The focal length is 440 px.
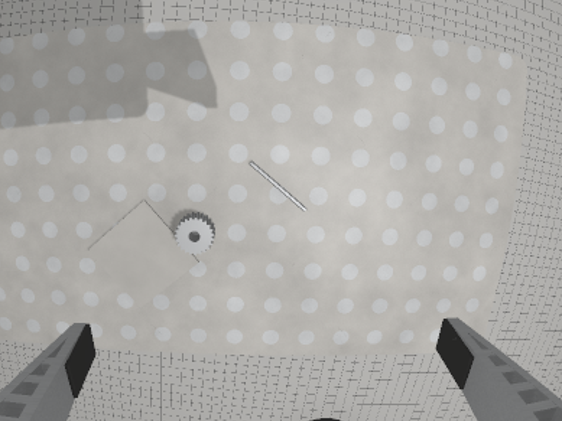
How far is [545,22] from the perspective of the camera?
14.64 inches

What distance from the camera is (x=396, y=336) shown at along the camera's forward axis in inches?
17.28

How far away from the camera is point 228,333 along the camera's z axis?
42.2 cm

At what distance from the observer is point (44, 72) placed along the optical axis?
345 mm

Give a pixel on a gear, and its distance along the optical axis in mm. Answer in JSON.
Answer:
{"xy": [191, 238], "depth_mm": 380}

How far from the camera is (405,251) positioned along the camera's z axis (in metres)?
0.416

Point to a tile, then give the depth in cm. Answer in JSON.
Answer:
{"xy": [142, 254], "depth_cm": 39.1}

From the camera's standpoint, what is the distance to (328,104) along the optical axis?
37.6 centimetres

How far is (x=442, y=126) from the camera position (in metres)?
0.389

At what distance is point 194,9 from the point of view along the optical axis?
347 millimetres
